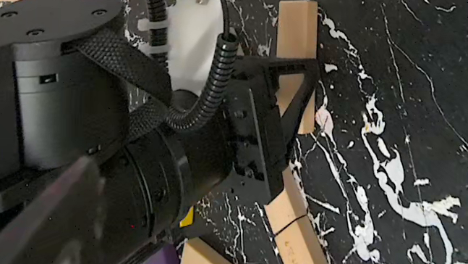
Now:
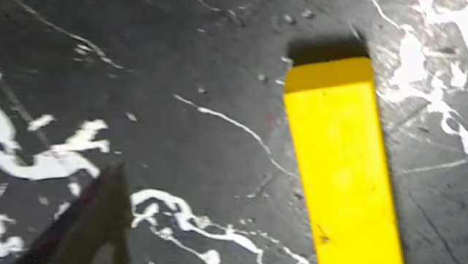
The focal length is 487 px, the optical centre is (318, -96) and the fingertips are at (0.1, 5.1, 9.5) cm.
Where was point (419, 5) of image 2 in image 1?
out of view
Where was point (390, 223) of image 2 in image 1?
out of view
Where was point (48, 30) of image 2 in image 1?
[447, 128]
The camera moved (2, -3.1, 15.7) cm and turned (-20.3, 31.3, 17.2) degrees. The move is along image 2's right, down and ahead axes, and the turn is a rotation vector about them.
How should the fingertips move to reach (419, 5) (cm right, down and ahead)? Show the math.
Match in image 1: out of view, so can't triangulate
Estimated depth ≈ 16.6 cm
Right of the camera ≈ 3.4 cm
Down from the camera ≈ 3.2 cm
From the fingertips = (right, down, depth) - fingertips = (3.4, 3.2, 16.6) - (0.1, 5.1, 9.5) = (3.3, -1.9, 7.1) cm
Between the fingers? no
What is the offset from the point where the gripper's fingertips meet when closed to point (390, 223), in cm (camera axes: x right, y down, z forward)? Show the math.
Match in image 1: out of view, so can't triangulate
Estimated depth ≈ 16.8 cm
Right of the camera ≈ 2.5 cm
Down from the camera ≈ 10.3 cm
From the fingertips = (right, down, depth) - fingertips = (2.5, 10.3, 16.8) - (0.1, 5.1, 9.5) = (2.4, 5.2, 7.3) cm
Between the fingers? no
